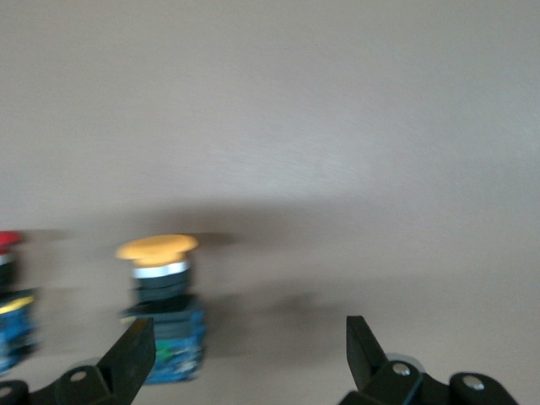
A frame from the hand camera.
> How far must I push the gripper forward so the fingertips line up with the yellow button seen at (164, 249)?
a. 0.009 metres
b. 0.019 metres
b.
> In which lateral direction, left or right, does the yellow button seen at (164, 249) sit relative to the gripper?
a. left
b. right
a.
